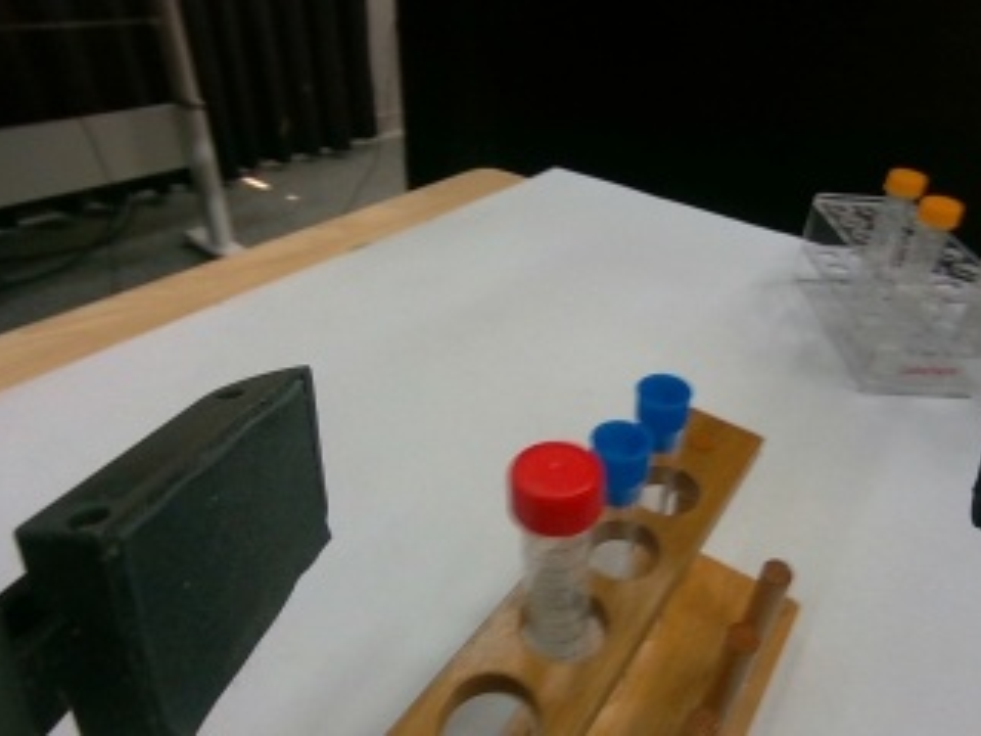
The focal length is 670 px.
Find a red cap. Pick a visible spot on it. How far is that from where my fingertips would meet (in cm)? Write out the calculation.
Where the fingertips would meet: at (641, 413), depth: about 11.4 cm
Red cap: at (556, 470), depth: about 14.6 cm
Forward = object depth - fingertip depth = 14.6 - 11.4 = 3.2 cm
Right of the fingertips: about -1.6 cm
Down from the fingertips: about 1.5 cm
Straight-line distance = sqrt(forward^2 + right^2 + down^2) = sqrt(3.2^2 + (-1.6)^2 + 1.5^2) = 3.9 cm
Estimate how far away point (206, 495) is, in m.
0.065
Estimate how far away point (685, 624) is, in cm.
25.3
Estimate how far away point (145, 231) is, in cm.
189.4
